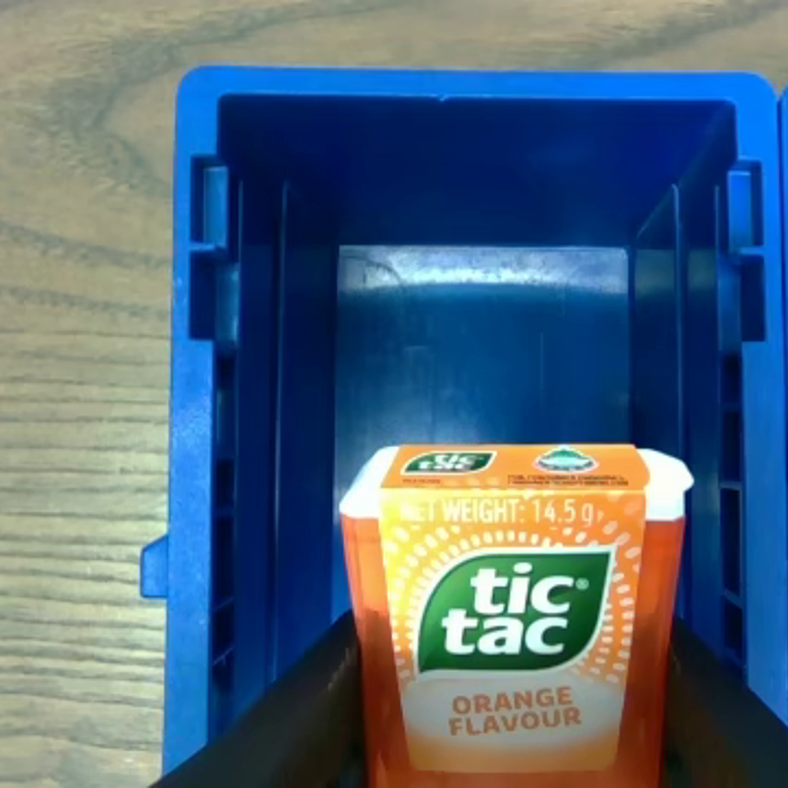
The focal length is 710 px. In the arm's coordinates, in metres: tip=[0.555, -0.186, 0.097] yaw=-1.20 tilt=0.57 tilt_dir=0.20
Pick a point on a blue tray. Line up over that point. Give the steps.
Blue tray: pixel (493, 263)
Going straight down, the gripper lands at: (501, 658)
Gap right in the image ≈ 0.000 m
Gap up in the image ≈ 0.080 m
Image right, in the arm's axes = (cos(yaw), sin(yaw)) = (cos(-1.20), sin(-1.20)) = (0.362, -0.932)
Image up, in the arm's axes = (-sin(yaw), cos(yaw)) = (0.932, 0.362)
Move = gap right * image right + gap up * image up = 0.000 * (0.362, -0.932) + 0.080 * (0.932, 0.362) = (0.075, 0.029) m
Goal = tip + move = (0.555, -0.186) + (0.075, 0.029) = (0.630, -0.157) m
Length of the move = sqrt(0.075^2 + 0.029^2) = 0.080 m
Lined up already (within 0.02 m)? 0.080 >= 0.02, so no
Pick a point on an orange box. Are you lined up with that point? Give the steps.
Orange box: pixel (511, 539)
Going straight down, the gripper lands at: (501, 658)
Gap right in the image ≈ 0.000 m
Gap up in the image ≈ 0.018 m
Image right, in the arm's axes = (cos(yaw), sin(yaw)) = (cos(-1.20), sin(-1.20)) = (0.362, -0.932)
Image up, in the arm's axes = (-sin(yaw), cos(yaw)) = (0.932, 0.362)
Move = gap right * image right + gap up * image up = 0.000 * (0.362, -0.932) + 0.018 * (0.932, 0.362) = (0.017, 0.007) m
Goal = tip + move = (0.555, -0.186) + (0.017, 0.007) = (0.572, -0.179) m
Length of the move = sqrt(0.017^2 + 0.007^2) = 0.018 m
Lined up (within 0.02 m)? 0.018 < 0.02, so yes
